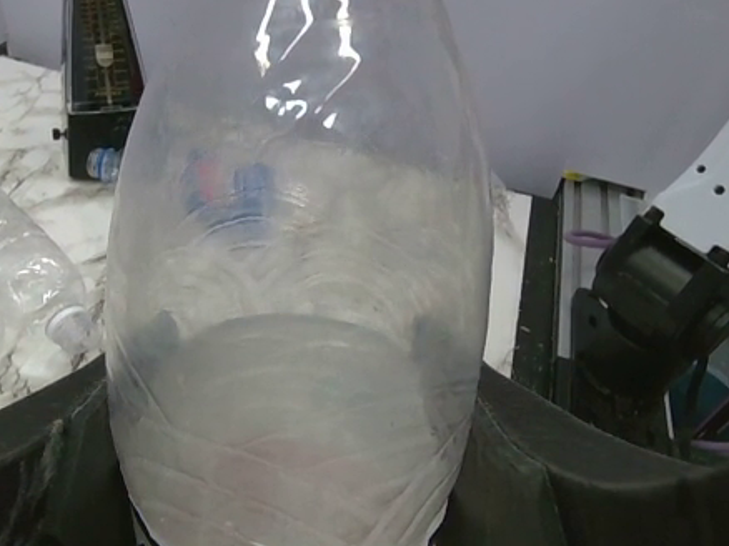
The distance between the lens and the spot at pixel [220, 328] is 7.6 cm.
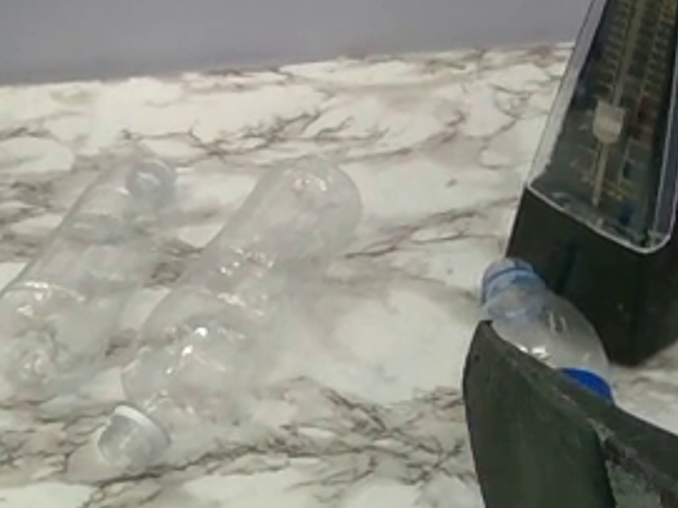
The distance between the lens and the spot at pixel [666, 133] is 45.6 cm.
